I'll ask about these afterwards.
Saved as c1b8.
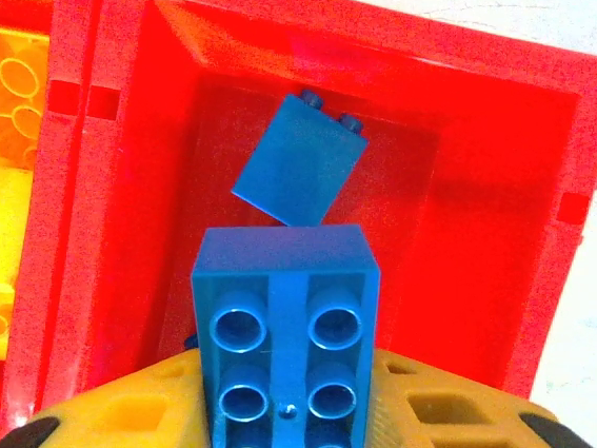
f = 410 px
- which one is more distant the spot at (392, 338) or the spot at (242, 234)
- the spot at (392, 338)
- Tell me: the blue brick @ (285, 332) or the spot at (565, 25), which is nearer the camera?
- the blue brick @ (285, 332)
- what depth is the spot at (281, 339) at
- 7cm
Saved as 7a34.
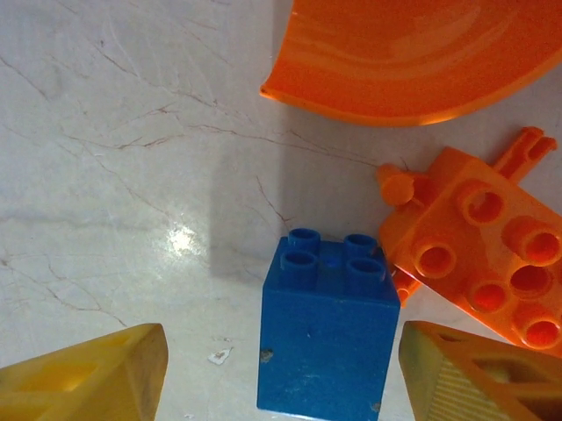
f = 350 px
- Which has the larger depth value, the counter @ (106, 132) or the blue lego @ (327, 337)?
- the counter
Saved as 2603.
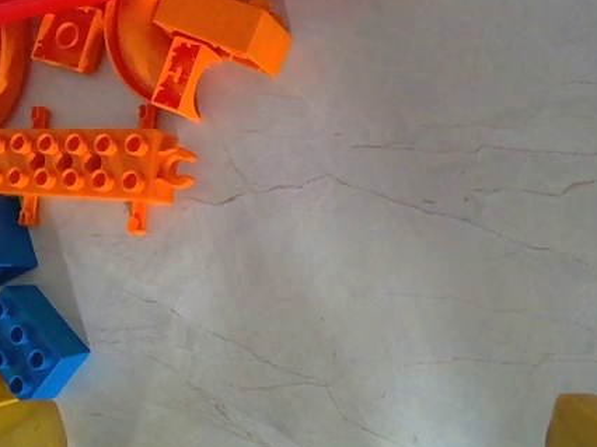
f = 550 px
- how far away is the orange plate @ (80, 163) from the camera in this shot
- 25cm
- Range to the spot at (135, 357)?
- 25cm
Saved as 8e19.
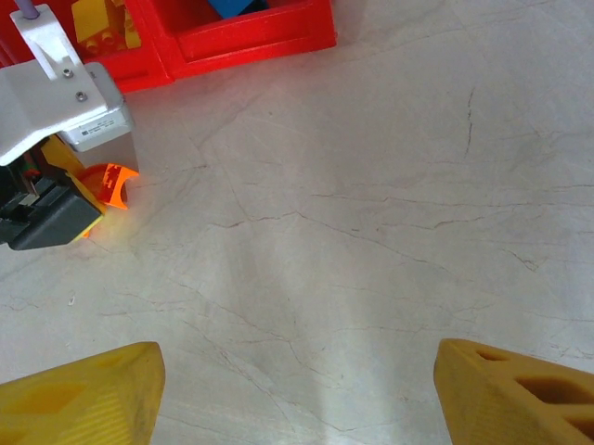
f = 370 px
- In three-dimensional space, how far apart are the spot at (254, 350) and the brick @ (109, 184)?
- 17cm
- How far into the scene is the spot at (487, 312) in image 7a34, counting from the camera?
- 8cm
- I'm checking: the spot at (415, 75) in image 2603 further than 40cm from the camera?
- no
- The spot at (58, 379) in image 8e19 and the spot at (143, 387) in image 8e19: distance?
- 2cm
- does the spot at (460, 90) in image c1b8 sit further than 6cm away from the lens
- yes
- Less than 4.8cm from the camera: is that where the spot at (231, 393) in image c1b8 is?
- no
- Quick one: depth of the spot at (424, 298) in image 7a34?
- 11cm
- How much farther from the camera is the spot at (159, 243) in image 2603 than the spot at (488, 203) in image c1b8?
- 13cm
